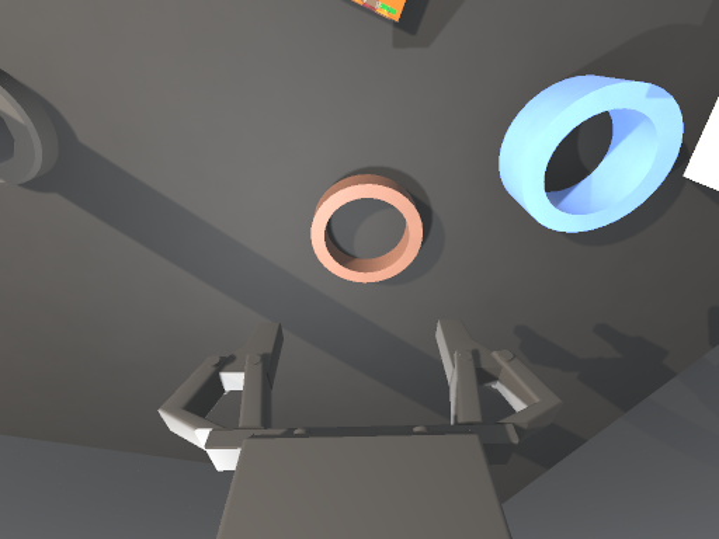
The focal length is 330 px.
the roll of tape @ (622, 164) left-right offset from the jaws - 8 inches right
gripper lateral delta to point (127, 191) - 8 inches left
end effector lateral offset to point (294, 382) - 3 inches left
fingers to the roll of tape @ (372, 264) forward along the tool axis - 7 inches
forward end effector travel left to the roll of tape @ (622, 164) - 6 inches
